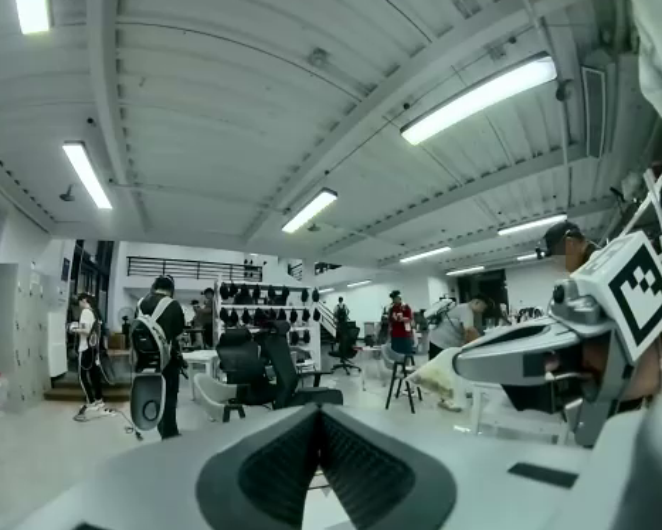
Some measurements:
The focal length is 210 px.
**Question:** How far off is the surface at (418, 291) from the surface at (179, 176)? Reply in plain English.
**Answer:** Roughly 4.80 m in a straight line.

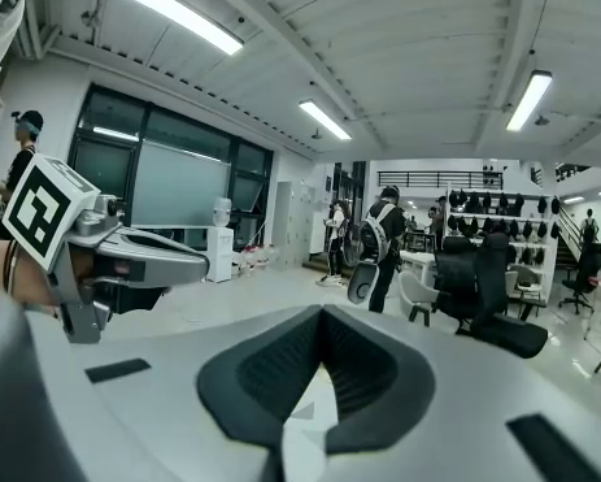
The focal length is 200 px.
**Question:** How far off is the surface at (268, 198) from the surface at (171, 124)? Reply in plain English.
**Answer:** Roughly 2.33 m in a straight line.

